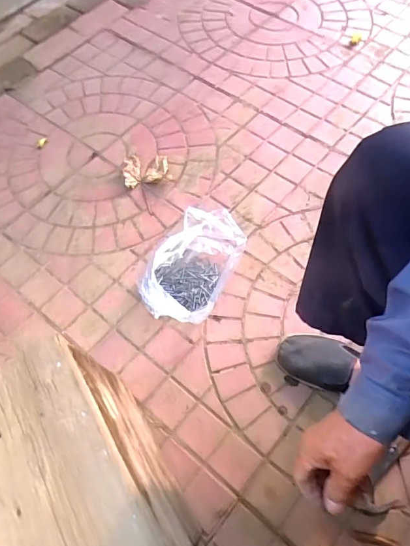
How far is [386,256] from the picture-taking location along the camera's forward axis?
1.367 ft

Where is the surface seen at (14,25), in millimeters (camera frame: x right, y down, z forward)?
(-604, -780, 1296)

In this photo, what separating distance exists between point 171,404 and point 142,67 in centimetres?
99.3

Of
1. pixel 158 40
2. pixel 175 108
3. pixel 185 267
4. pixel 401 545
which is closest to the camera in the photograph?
pixel 401 545

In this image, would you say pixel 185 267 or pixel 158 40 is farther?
pixel 158 40

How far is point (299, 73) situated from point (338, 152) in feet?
1.115

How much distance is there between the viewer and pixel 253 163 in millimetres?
1058

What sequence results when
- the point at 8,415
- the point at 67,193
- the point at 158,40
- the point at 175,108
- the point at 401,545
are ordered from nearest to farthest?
the point at 8,415 → the point at 401,545 → the point at 67,193 → the point at 175,108 → the point at 158,40

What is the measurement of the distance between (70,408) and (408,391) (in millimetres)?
363

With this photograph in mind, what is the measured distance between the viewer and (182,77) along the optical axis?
1.204 metres

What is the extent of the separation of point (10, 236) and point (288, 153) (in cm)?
74.7

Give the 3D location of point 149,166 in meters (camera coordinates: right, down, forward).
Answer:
(-0.144, -0.274, 1.036)

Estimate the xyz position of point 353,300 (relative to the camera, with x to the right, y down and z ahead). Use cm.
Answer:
(21.8, 4.2, 56.8)

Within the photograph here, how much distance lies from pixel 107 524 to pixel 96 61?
1.257m

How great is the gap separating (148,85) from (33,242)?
589 millimetres

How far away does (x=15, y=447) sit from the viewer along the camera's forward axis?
43.2cm

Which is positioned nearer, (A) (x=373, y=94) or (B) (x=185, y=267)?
(B) (x=185, y=267)

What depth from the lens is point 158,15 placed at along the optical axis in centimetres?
131.4

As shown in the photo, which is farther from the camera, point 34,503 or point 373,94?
point 373,94

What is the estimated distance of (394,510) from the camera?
620mm

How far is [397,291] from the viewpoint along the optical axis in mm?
377

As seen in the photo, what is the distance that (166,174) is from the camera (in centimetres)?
103.3

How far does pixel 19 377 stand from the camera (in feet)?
1.574
